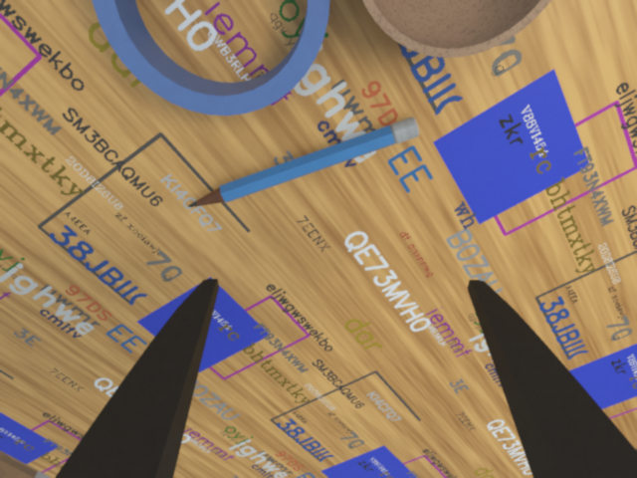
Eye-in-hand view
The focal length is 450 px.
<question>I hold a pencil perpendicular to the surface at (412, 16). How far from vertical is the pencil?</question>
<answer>Approximately 55 deg.</answer>
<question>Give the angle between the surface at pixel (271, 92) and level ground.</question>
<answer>Approximately 0 deg.</answer>
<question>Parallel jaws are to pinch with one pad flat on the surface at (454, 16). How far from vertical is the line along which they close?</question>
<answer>Approximately 52 deg.</answer>
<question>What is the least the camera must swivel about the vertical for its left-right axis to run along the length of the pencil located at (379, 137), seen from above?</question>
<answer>Approximately 20 deg.</answer>
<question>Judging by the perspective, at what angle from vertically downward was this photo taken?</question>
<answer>Approximately 33 deg.</answer>
